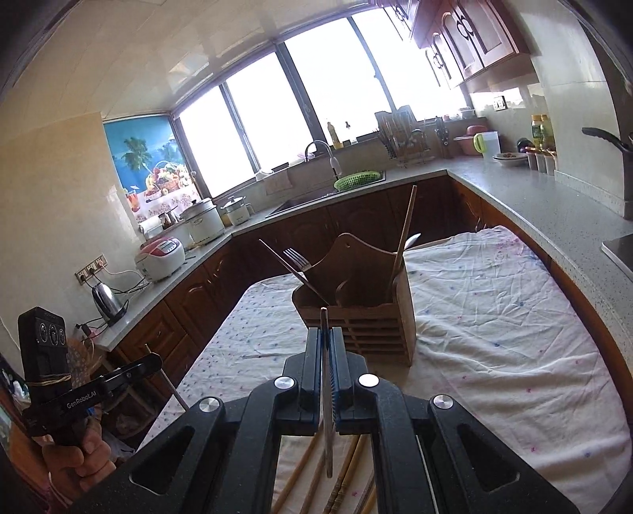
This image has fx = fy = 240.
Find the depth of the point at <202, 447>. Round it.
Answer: ~4 cm
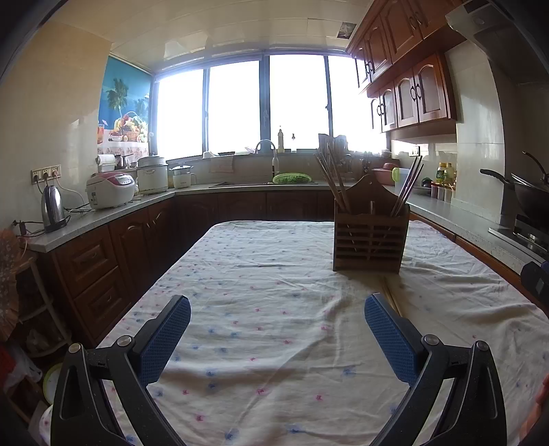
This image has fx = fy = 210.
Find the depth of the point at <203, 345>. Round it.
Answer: ~22 cm
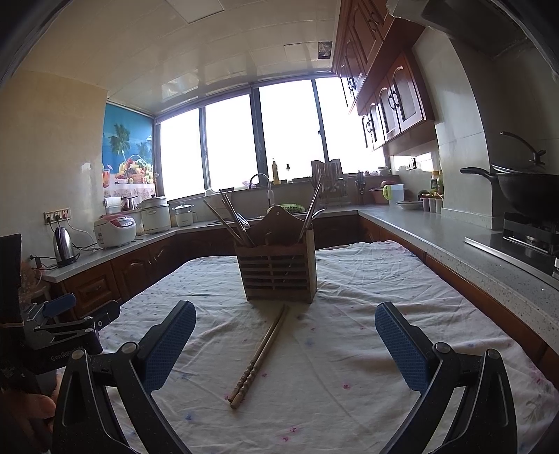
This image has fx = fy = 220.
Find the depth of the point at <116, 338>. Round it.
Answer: ~28 cm
